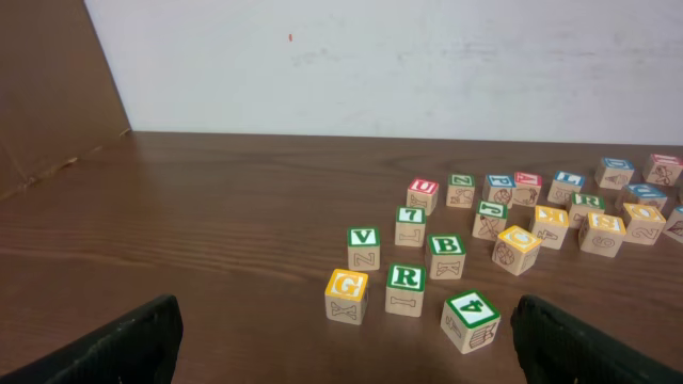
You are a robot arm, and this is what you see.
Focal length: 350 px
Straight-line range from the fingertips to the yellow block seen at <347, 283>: 7.6 inches.
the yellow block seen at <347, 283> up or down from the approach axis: Down.
